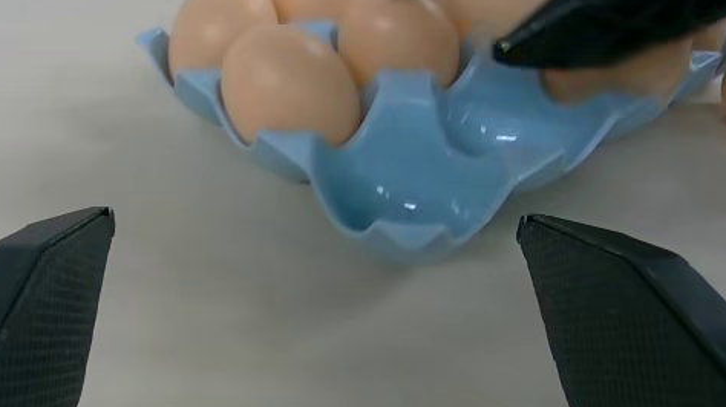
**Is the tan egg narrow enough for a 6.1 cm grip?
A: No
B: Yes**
B: Yes

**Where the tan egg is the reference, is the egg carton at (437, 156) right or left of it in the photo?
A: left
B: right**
B: right

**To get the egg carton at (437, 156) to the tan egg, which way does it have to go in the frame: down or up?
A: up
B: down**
A: up

